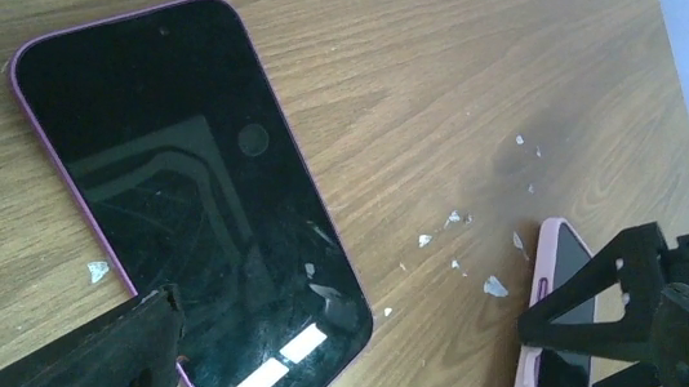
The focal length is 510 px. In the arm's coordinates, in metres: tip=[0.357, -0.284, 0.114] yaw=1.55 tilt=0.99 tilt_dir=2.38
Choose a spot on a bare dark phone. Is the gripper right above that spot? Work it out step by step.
Bare dark phone: at (181, 210)
Going straight down, the gripper lands at: (203, 293)
Error right in the image: about -0.010 m
Error up in the image: about 0.025 m
Image right, in the arm's axes = (cos(yaw), sin(yaw)) = (cos(1.55), sin(1.55)) = (0.021, 1.000)
Image up, in the arm's axes = (-sin(yaw), cos(yaw)) = (-1.000, 0.021)
Move = error right * image right + error up * image up = -0.010 * (0.021, 1.000) + 0.025 * (-1.000, 0.021) = (-0.025, -0.009) m
Target = tip + move = (0.357, -0.284) + (-0.025, -0.009) = (0.332, -0.293) m
Distance to move = sqrt((-0.025)^2 + (-0.009)^2) = 0.027 m
Lined up (within 0.02 m)? 0.027 >= 0.02, so no
